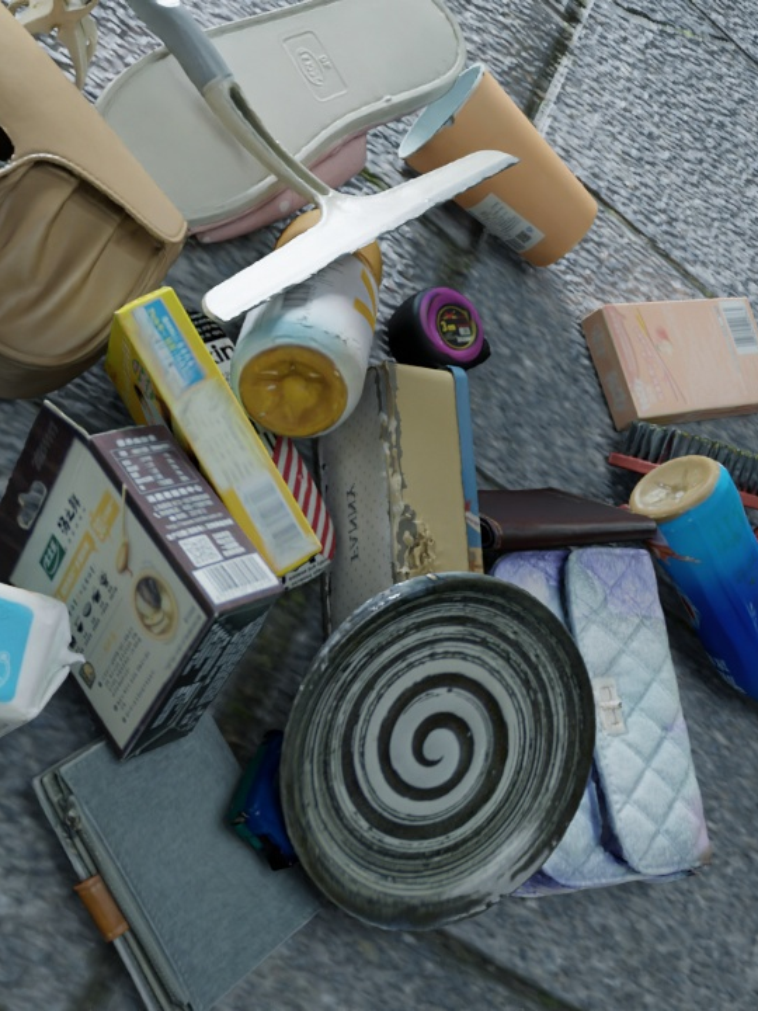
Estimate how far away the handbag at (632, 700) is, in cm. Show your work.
Endpoints: (588, 548), (615, 885)
Real size ≈ 19.4 cm
Apparent size = sqrt((615 - 588)^2 + (885 - 548)^2) = 338 px
Focal length ≈ 1290 px
Distance from the camera = focal length * real size / apparent size = 1290 * 19.4 / 338 = 74.0 cm
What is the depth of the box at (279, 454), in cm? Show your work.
Endpoints: (198, 312), (295, 589)
Real size ≈ 15.5 cm
Apparent size = sqrt((295 - 198)^2 + (589 - 312)^2) = 293 px
Distance from the camera = focal length * real size / apparent size = 1290 * 15.5 / 293 = 68.2 cm
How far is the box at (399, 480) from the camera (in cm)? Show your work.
Endpoints: (463, 372), (328, 631)
Real size ≈ 15.9 cm
Apparent size = sqrt((463 - 328)^2 + (631 - 372)^2) = 292 px
Distance from the camera = focal length * real size / apparent size = 1290 * 15.9 / 292 = 70.2 cm
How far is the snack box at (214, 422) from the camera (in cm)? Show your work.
Endpoints: (122, 306), (298, 583)
Real size ≈ 15.6 cm
Apparent size = sqrt((298 - 122)^2 + (583 - 306)^2) = 328 px
Distance from the camera = focal length * real size / apparent size = 1290 * 15.6 / 328 = 61.4 cm
